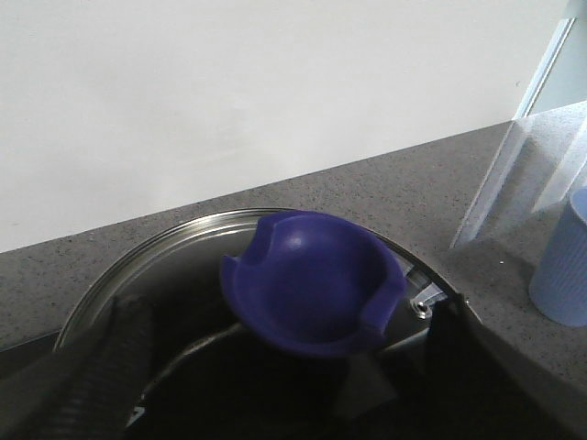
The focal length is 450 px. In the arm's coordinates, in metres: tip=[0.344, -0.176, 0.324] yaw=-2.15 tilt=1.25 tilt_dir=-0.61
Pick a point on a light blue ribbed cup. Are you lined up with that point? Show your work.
Light blue ribbed cup: at (559, 280)
Where the gripper would land if lowered straight down: (287, 351)
Gap right in the picture: about 0.252 m
Gap up in the picture: about 0.191 m
Picture right, in the arm's axes = (cos(yaw), sin(yaw)) = (cos(-2.15), sin(-2.15)) = (-0.547, -0.837)
Picture up, in the arm's axes = (-sin(yaw), cos(yaw)) = (0.837, -0.547)
Move = gap right * picture right + gap up * picture up = 0.252 * (-0.547, -0.837) + 0.191 * (0.837, -0.547) = (0.022, -0.315) m
New position = tip + move = (0.344, -0.176) + (0.022, -0.315) = (0.366, -0.491) m
Length of the move = sqrt(0.022^2 + (-0.315)^2) = 0.316 m
Lined up (within 0.02 m)? 0.316 >= 0.02, so no
